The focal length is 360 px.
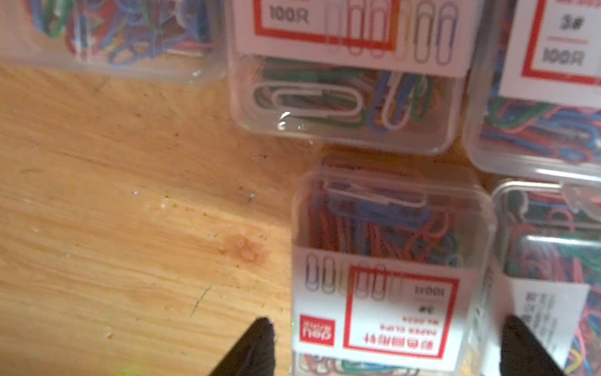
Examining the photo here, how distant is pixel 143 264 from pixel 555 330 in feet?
0.45

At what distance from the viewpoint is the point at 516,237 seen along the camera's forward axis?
3.21 inches

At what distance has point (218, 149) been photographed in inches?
4.71

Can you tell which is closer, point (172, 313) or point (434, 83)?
point (434, 83)

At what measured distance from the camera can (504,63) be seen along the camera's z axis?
6.1cm

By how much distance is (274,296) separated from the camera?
14.4 cm

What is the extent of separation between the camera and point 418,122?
0.08 m

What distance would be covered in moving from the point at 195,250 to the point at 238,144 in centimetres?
4.5

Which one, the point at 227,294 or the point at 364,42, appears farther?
the point at 227,294

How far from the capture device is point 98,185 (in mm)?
140

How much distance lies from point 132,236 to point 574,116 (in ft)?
0.47

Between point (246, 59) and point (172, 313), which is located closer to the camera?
point (246, 59)

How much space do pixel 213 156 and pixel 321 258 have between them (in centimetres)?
4.9

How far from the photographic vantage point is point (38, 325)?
18.5 centimetres

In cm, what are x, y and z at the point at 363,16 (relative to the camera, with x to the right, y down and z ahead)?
(1.2, -3.1, 6.4)

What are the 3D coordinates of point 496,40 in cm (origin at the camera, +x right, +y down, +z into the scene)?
(3.8, -2.7, 6.1)

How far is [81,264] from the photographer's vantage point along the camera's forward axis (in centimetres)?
16.1

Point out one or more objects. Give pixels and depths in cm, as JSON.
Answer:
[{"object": "desk", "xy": [35, 212], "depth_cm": 15.3}]
